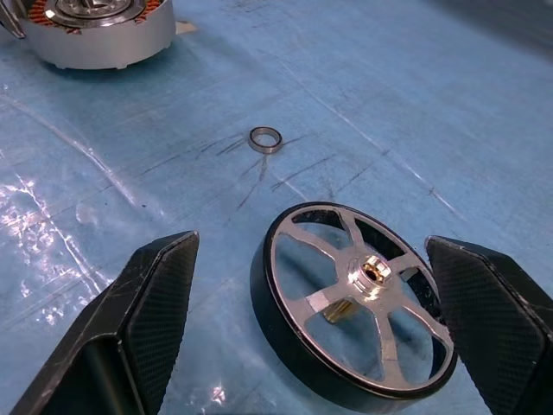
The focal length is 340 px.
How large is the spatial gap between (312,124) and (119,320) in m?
0.184

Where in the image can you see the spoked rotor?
(358, 307)

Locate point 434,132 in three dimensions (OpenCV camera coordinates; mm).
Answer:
(111, -52, 233)

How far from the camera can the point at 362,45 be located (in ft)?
0.949

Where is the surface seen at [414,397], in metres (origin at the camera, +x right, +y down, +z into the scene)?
(0.045, 0.061, 0.109)

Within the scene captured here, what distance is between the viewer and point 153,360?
70 mm

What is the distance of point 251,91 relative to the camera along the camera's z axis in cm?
23.0

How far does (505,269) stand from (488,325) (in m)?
0.013

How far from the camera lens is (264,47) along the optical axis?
26.3cm

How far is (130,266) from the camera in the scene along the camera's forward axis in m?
0.075

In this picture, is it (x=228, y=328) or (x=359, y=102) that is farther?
(x=359, y=102)

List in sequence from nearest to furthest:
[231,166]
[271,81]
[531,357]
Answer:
[531,357]
[231,166]
[271,81]

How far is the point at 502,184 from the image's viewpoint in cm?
21.3

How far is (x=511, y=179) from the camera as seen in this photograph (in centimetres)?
21.7

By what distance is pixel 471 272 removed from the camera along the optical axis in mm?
81

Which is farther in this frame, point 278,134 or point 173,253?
point 278,134

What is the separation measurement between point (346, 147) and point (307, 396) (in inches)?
5.60

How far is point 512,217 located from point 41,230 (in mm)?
246
